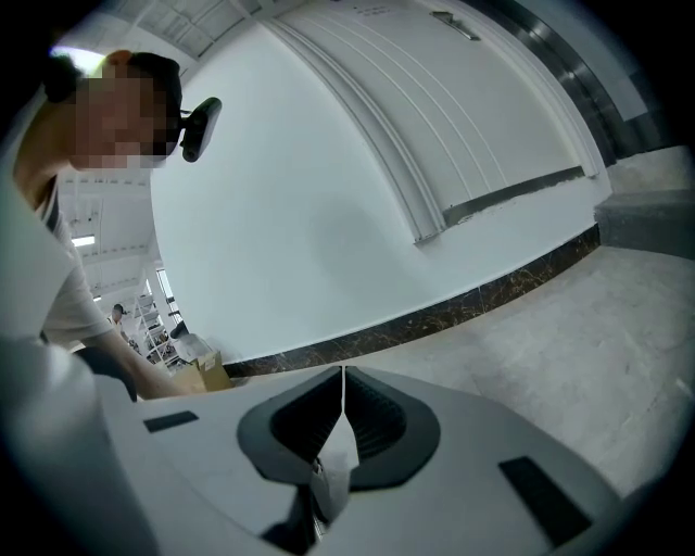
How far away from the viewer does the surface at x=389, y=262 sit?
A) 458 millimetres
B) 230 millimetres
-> A)
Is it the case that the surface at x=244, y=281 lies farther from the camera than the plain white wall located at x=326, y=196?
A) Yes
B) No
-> A)
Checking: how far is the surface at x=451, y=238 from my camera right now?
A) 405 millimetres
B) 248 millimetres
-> A)
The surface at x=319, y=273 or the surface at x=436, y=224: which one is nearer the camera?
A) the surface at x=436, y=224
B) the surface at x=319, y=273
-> A)
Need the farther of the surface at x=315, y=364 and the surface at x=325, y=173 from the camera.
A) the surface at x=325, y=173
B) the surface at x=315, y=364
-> B)
